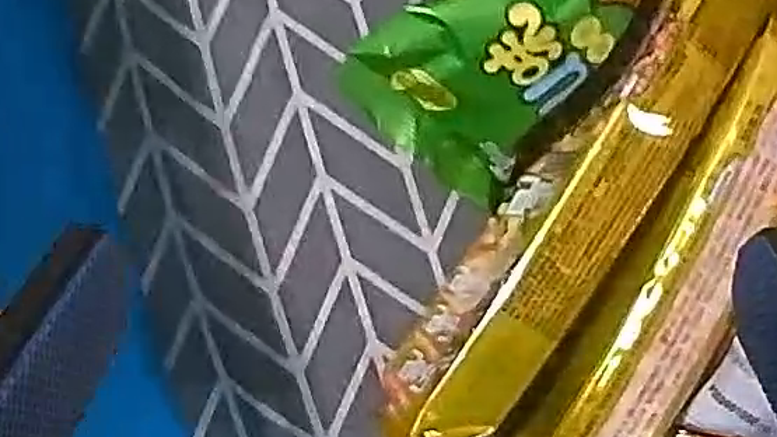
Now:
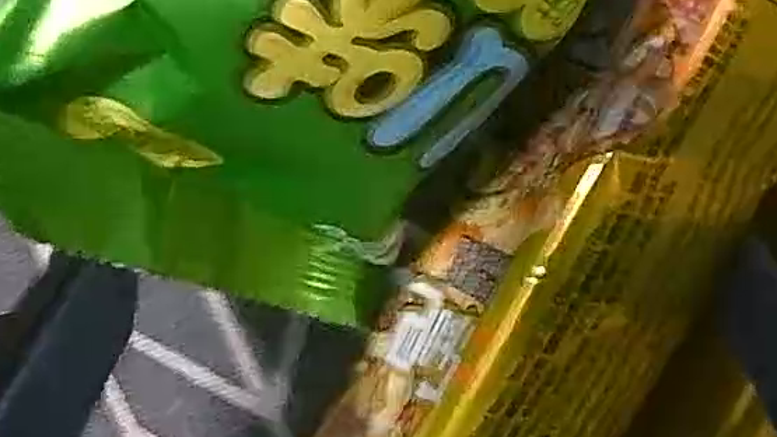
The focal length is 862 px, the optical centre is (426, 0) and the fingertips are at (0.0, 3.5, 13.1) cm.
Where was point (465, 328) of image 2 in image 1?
[551, 188]
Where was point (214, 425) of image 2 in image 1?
[398, 257]
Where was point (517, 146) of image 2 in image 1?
[583, 107]
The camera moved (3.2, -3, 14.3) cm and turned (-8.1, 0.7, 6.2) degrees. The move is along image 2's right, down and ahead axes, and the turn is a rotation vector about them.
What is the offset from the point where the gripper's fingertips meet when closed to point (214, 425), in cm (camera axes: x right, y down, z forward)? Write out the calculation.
In image 1: (398, 257)
Lens distortion: too large to triangulate
Depth by eye ≈ 13.5 cm
Right of the camera ≈ -3.7 cm
Down from the camera ≈ 7.4 cm
Offset = (right, down, depth) - fingertips = (-3.7, 7.4, 13.5) - (0.0, 3.5, 13.1) = (-3.7, 3.9, 0.4) cm
Would closing now pinch that exact spot? no
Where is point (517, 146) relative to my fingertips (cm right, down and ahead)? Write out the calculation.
In image 1: (583, 107)
Lens distortion: small
With the camera's turn undone = (583, 107) rotated by (8.1, -0.7, -6.2) degrees = (575, -32)
Disparity in y = -32 - 146 = -178 px
Pixels from centre = -32 - 0 = -32 px
Depth = (focal length × move down - pixels from centre × move ahead) / disparity = (862 × (-3) - (-32) × 14.3) / (-178) = (-2586 - (-457.6)) / (-178) = -2128.4 / (-178) = 12.0 cm
Right of the camera = (x - centre x) × depth / focal length = (517 - 426) × 12.0 / 862 = 1.3 cm
Down from the camera = (y - centre y) × depth / focal length = (146 - 0) × 12.0 / 862 = 2.0 cm
Offset = (right, down, depth) - fingertips = (1.3, 2.0, 12.0) - (0.0, 3.5, 13.1) = (1.3, -1.5, -1.1) cm
Would closing now pinch that exact spot? maybe
